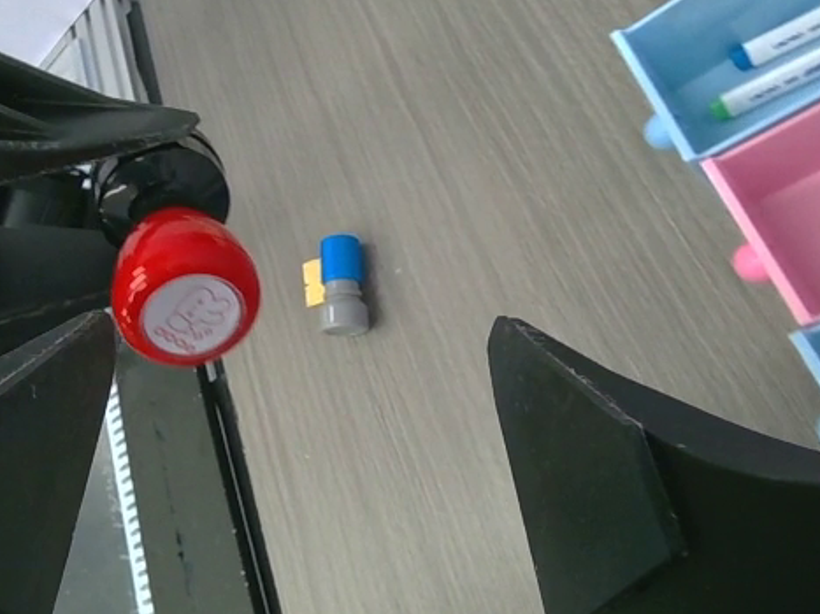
(1) How far do I need to slide sideways to line up with the yellow block @ (311, 271)?
Solution: Close to 0.002 metres to the right.
(2) Distance the end effector must still advance to draw even with the yellow block @ (311, 271)?
Solution: Around 0.218 metres forward.
(3) The pink bin @ (794, 185) — left of the gripper or not?
Solution: No
(4) How far does the hand have to reach forward to get level with the pink bin @ (794, 185)?
Solution: Roughly 0.143 metres ahead of the tips.
